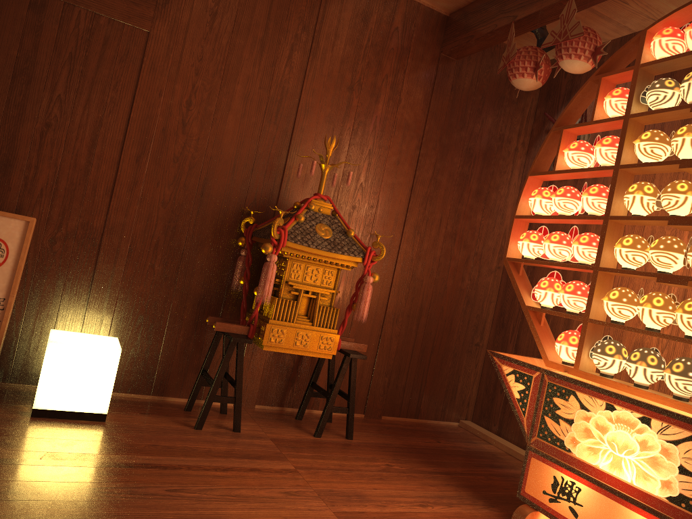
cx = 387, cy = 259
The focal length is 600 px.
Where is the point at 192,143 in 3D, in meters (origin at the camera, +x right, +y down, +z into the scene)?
(-1.00, -0.59, 3.06)

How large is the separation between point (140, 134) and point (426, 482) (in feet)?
7.03

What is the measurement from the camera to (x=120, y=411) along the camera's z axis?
8.98 feet

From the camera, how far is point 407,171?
365 cm

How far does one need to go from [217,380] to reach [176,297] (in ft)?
1.92

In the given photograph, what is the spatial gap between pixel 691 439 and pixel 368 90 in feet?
8.15

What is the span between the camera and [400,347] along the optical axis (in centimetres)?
371

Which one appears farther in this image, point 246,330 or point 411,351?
point 411,351

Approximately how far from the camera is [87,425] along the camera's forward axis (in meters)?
2.47

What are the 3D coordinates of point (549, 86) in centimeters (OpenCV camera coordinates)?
(108, -116, 401)

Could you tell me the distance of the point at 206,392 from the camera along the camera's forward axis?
3.18 m

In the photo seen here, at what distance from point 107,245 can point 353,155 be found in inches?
55.3

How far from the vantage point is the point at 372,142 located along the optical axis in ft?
11.6

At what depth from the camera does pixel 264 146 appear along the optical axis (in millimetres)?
3233

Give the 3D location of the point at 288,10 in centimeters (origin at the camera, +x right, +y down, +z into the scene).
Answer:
(-54, -135, 324)

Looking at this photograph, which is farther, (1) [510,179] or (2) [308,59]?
(1) [510,179]

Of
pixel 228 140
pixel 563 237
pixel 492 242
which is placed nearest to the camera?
pixel 563 237

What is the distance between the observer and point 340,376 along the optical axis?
302 cm

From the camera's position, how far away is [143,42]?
292 centimetres

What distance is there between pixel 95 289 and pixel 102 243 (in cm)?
23

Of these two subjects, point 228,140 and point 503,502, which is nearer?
point 503,502

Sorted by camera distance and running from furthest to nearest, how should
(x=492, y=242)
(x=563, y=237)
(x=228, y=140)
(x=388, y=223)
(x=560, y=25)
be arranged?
(x=492, y=242)
(x=388, y=223)
(x=228, y=140)
(x=563, y=237)
(x=560, y=25)

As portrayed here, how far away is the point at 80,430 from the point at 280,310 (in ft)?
3.14
